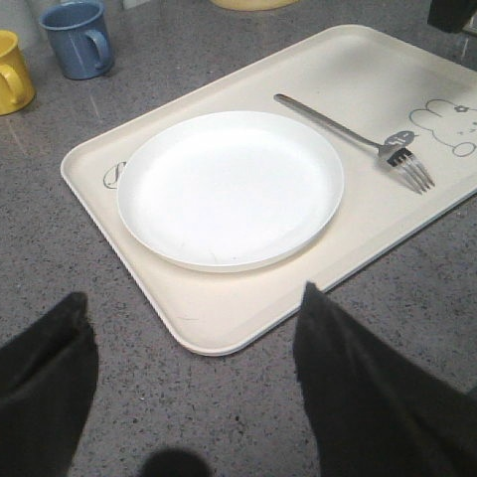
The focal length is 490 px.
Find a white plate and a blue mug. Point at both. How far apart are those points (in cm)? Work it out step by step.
White plate: at (229, 191), depth ≈ 40.9 cm
Blue mug: at (74, 25), depth ≈ 57.8 cm
Offset in the image plane ≈ 26.7 cm
Depth offset = 57.8 - 40.9 = 16.9 cm
Straight-line distance = √(offset in the image plane² + depth offset²) = √(26.7² + 16.9²) = 31.6 cm
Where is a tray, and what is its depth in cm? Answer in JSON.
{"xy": [390, 89], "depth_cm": 47.9}
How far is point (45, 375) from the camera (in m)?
0.082
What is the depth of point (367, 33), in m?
0.552
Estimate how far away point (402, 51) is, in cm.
52.0
